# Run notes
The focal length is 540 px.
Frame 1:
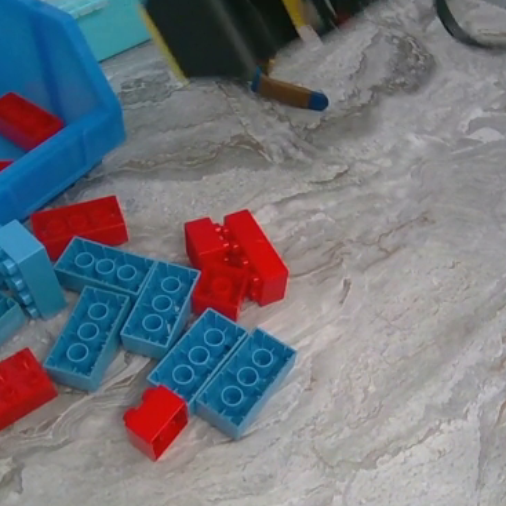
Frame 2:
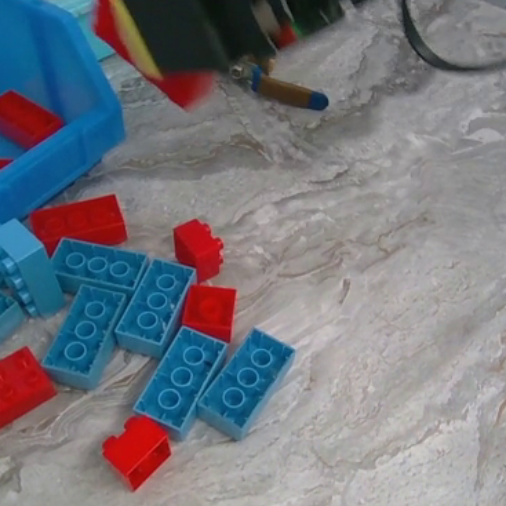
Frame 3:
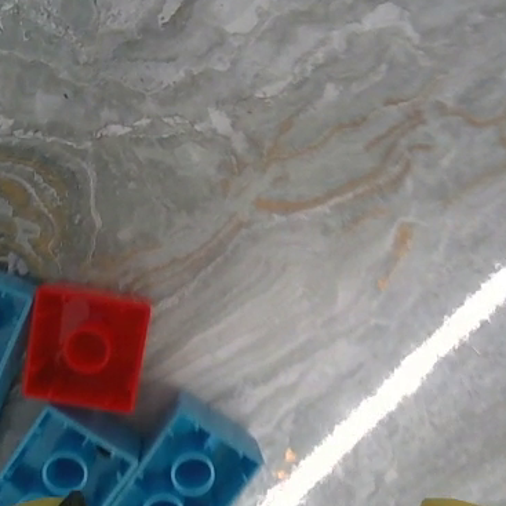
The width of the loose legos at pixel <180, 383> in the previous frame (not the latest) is 0.033 m.
